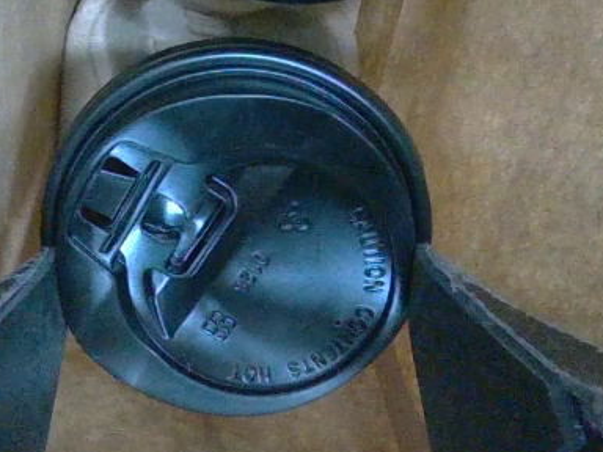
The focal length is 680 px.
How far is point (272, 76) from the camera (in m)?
0.136
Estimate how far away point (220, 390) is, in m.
0.150
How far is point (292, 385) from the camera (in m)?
0.150
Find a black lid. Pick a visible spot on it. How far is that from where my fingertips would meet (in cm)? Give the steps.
Where the fingertips would meet: pixel (239, 265), depth ≈ 15.0 cm
Black lid: pixel (237, 209), depth ≈ 14.1 cm
Forward = object depth − fingertip depth = 14.1 − 15.0 = -0.9 cm
Right of the fingertips ≈ 0.0 cm
Down from the fingertips ≈ -1.3 cm
Straight-line distance = √(forward² + right² + down²) = √((-0.9)² + 0.0² + (-1.3)²) = 1.6 cm
